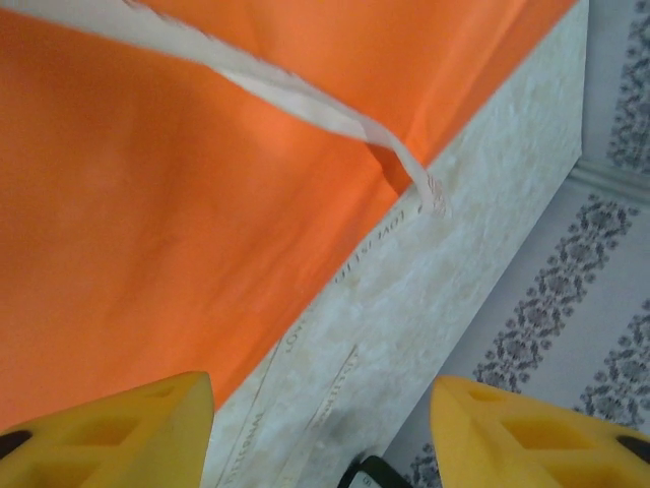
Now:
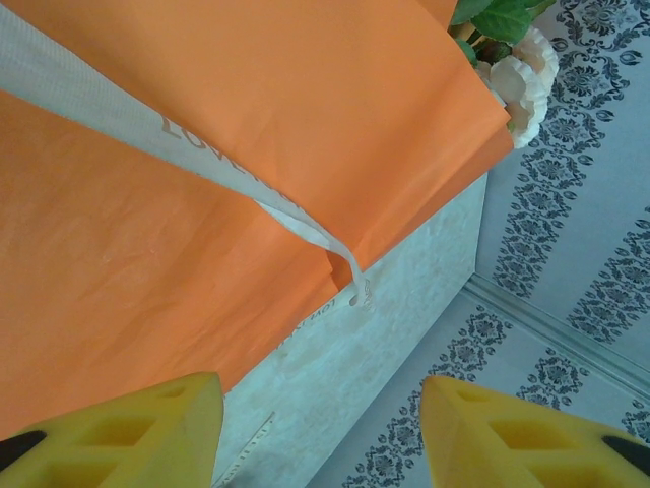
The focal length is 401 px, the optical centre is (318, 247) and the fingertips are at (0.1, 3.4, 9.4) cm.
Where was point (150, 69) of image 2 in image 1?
out of view
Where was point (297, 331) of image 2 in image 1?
[364, 254]
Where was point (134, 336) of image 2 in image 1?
[139, 284]
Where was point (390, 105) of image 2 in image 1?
out of view
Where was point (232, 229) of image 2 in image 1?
[216, 126]
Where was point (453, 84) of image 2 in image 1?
out of view
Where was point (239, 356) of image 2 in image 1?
[284, 290]
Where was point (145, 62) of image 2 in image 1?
out of view
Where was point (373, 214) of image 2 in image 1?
[421, 78]
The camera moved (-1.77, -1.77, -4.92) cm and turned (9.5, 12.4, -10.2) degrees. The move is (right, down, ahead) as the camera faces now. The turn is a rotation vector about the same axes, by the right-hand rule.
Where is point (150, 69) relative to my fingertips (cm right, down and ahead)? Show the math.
Match in image 1: out of view, so can't triangulate
Estimated depth ≈ 13.1 cm
Right of the camera = (x - centre x) · depth / focal length = (150 - 318) · 13.1 / 401 = -5.5 cm
Down from the camera = (y - centre y) · depth / focal length = (69 - 247) · 13.1 / 401 = -5.8 cm
Offset = (right, down, depth) - fingertips = (-5.5, -5.8, 13.1) - (0.1, 3.4, 9.4) = (-5.6, -9.2, 3.7) cm
If I closed now, would that point be between the fingertips? no
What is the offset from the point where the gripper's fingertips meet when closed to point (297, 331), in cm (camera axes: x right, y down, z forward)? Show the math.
Match in image 1: (364, 254)
Lens distortion: small
Without the rotation = (364, 254) rotated by (-9.5, -12.4, 10.2) degrees = (269, 322)
Parallax in x = 269 - 297 = -28 px
Pixels from centre = 269 - 318 = -49 px
Depth = (focal length · move right - pixels from centre · move ahead) / parallax = (401 · (-1.77) - (-49) · (-4.92)) / (-28) = (-709.77 - 241.08) / (-28) = -950.85 / (-28) = 34.0 cm
Right of the camera = (x - centre x) · depth / focal length = (297 - 318) · 34.0 / 401 = -1.8 cm
Down from the camera = (y - centre y) · depth / focal length = (331 - 247) · 34.0 / 401 = 7.1 cm
Offset = (right, down, depth) - fingertips = (-1.8, 7.1, 34.0) - (0.1, 3.4, 9.4) = (-1.9, 3.7, 24.6) cm
If I closed now, would that point be between the fingertips? no
